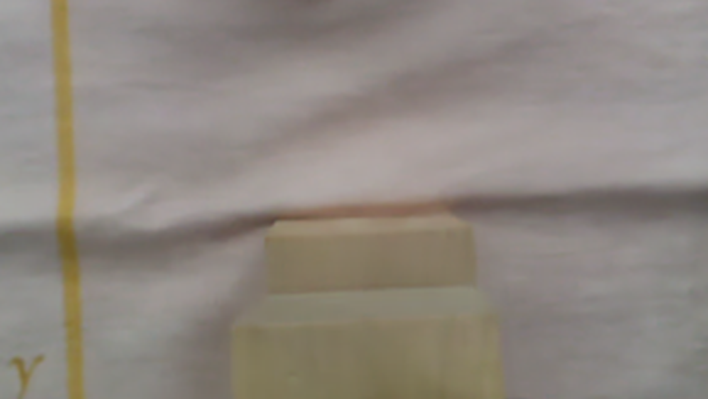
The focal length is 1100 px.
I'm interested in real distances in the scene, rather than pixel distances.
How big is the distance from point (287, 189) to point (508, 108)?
0.079 meters

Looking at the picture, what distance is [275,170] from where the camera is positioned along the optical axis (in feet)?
1.212

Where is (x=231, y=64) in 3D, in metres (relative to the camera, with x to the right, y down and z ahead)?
(-0.041, -0.045, 0.368)

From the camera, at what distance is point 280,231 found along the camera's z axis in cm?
32.8

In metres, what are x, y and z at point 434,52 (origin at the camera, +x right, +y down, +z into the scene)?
(0.027, -0.049, 0.368)

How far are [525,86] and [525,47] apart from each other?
1.3 cm

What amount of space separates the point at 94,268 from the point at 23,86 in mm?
64

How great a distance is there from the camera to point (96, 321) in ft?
1.217

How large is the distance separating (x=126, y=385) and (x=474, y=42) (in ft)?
0.529

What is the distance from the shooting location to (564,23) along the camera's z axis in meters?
0.367

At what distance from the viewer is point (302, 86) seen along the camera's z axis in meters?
0.368

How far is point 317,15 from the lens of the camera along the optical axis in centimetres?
36.7

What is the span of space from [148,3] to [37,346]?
0.388 feet

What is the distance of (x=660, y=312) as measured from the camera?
37.3cm

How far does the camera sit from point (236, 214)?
370 millimetres

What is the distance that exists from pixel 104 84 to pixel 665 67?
0.188 m

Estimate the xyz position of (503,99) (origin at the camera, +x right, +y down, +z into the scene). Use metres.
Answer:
(0.050, -0.034, 0.368)

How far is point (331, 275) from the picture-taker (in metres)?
0.312
